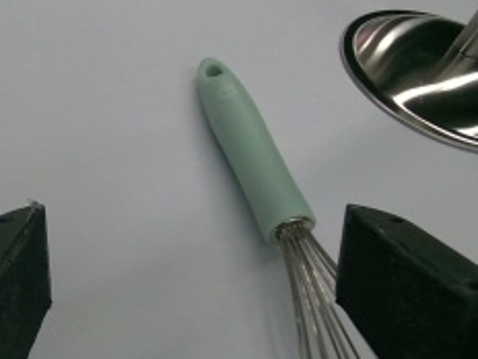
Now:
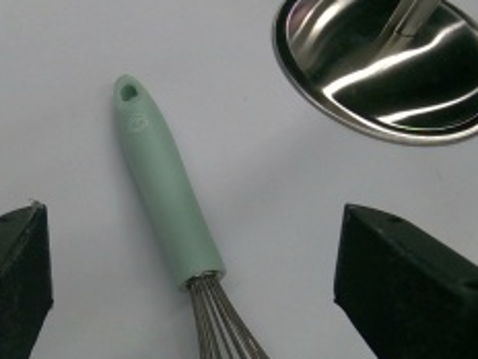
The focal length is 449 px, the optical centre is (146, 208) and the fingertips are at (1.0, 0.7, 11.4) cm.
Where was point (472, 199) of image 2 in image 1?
out of view
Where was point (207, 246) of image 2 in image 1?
[294, 194]
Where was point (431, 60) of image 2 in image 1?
out of view
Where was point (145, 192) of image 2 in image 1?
[230, 151]
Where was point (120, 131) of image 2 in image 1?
[205, 100]
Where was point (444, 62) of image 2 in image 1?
out of view
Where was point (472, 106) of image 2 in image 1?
out of view
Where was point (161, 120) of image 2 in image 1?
[246, 94]
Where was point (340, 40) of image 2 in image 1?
[408, 55]
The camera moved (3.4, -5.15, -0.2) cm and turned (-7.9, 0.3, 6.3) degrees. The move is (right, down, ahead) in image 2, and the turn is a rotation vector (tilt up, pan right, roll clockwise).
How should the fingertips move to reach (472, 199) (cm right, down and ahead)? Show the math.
In image 1: out of view, so can't triangulate
Depth by eye ≈ 23.3 cm
Right of the camera ≈ 17.1 cm
Down from the camera ≈ -0.5 cm
Offset = (right, down, depth) − fingertips = (17.1, -0.5, 23.3) − (1.0, 0.7, 11.4) = (16.1, -1.2, 11.9) cm
Between the fingers? no
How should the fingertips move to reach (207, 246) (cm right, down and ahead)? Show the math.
In image 1: (294, 194)
Lens distortion: small
Corrected for the turn = (294, 194) rotated by (7.9, -0.3, -6.3) degrees = (288, 115)
Disparity in y = 115 − 246 = -131 px
Pixels from centre = 115 − 208 = -93 px
Depth = (focal length × move down − pixels from centre × move ahead) / disparity = (449 × (-5.15) − (-93) × (-0.2)) / (-131) = (-2312.35 − 18.6) / (-131) = -2330.95 / (-131) = 17.8 cm
Right of the camera = (x − centre x) × depth / focal length = (207 − 146) × 17.8 / 449 = 2.4 cm
Down from the camera = (y − centre y) × depth / focal length = (246 − 208) × 17.8 / 449 = 1.5 cm
Offset = (right, down, depth) − fingertips = (2.4, 1.5, 17.8) − (1.0, 0.7, 11.4) = (1.4, 0.8, 6.4) cm
Between the fingers? no
